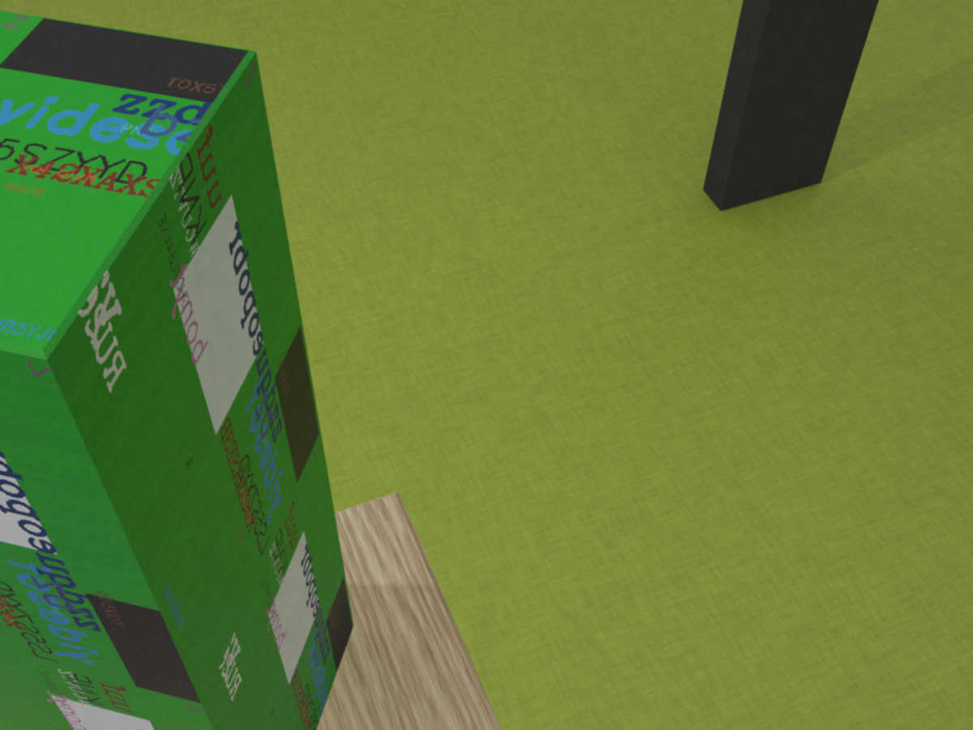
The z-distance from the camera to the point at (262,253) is 20.5 cm.
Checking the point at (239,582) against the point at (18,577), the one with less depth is the point at (18,577).
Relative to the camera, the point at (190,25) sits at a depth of 207.9 cm.
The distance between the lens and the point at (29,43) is 18.4 cm.
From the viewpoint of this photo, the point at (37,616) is 20.6 cm away.
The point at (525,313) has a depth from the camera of 159.7 cm.
